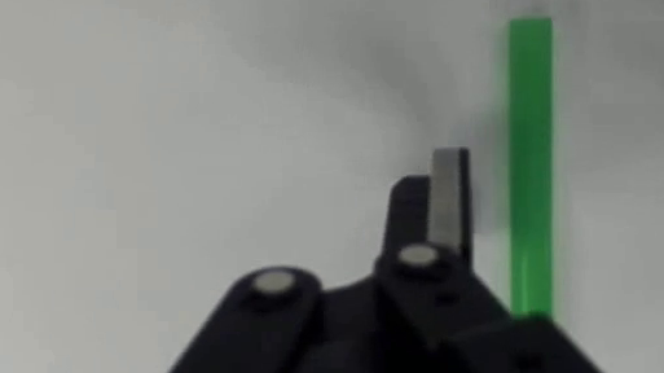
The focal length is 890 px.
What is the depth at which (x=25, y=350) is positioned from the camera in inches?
7.33

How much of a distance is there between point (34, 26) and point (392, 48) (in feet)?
0.219

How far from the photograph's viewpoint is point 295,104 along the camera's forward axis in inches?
6.58

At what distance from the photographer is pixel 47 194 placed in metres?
0.178

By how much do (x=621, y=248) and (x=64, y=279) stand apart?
0.350 feet

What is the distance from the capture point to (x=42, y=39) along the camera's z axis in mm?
172

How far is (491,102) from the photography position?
0.529 feet

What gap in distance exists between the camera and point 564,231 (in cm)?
16.5

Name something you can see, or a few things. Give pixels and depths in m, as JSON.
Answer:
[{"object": "green stick", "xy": [530, 158], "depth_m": 0.159}]

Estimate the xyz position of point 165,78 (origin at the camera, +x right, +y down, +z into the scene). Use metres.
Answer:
(-0.030, -0.021, 0.170)

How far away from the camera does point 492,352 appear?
9.5 cm

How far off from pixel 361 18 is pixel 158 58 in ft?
0.127

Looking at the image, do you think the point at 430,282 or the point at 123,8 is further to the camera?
the point at 123,8

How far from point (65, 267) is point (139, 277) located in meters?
0.014

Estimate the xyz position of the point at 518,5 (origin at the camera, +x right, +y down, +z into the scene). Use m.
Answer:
(0.034, -0.033, 0.157)

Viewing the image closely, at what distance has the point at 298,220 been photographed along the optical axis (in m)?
0.172

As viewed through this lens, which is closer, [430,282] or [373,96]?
[430,282]
